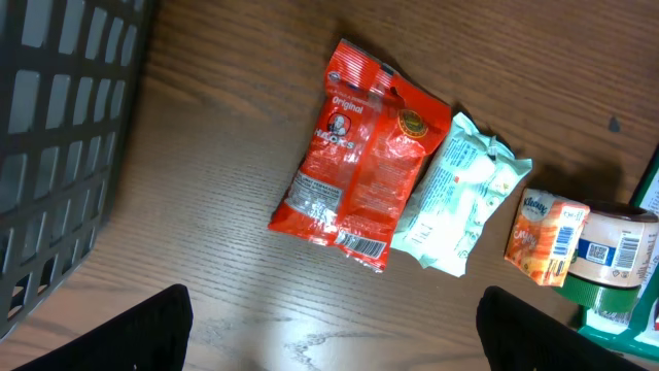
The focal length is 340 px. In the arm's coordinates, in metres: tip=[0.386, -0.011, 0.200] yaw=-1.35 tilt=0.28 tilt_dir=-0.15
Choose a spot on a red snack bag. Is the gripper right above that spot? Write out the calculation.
Red snack bag: at (383, 125)
Spot straight below the gripper: (307, 185)
Gap right in the picture ~ 0.059 m
Gap up in the picture ~ 0.047 m
Picture right, in the arm's axes = (cos(yaw), sin(yaw)) = (cos(-1.35), sin(-1.35)) = (0.219, -0.976)
Picture up, in the arm's axes = (-sin(yaw), cos(yaw)) = (0.976, 0.219)
Move = gap right * picture right + gap up * picture up = 0.059 * (0.219, -0.976) + 0.047 * (0.976, 0.219) = (0.059, -0.047) m
Target = tip + move = (0.386, -0.011) + (0.059, -0.047) = (0.445, -0.058) m
Length of the move = sqrt(0.059**2 + (-0.047)**2) = 0.075 m
Lined up (within 0.02 m)? 0.075 >= 0.02, so no
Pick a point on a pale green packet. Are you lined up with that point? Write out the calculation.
Pale green packet: at (472, 178)
Spot straight below the gripper: (307, 185)
Gap right in the picture ~ 0.140 m
Gap up in the picture ~ 0.003 m
Picture right, in the arm's axes = (cos(yaw), sin(yaw)) = (cos(-1.35), sin(-1.35)) = (0.219, -0.976)
Picture up, in the arm's axes = (-sin(yaw), cos(yaw)) = (0.976, 0.219)
Move = gap right * picture right + gap up * picture up = 0.140 * (0.219, -0.976) + 0.003 * (0.976, 0.219) = (0.034, -0.136) m
Target = tip + move = (0.386, -0.011) + (0.034, -0.136) = (0.420, -0.147) m
Length of the move = sqrt(0.034**2 + (-0.136)**2) = 0.140 m
Lined up (within 0.02 m)? 0.140 >= 0.02, so no
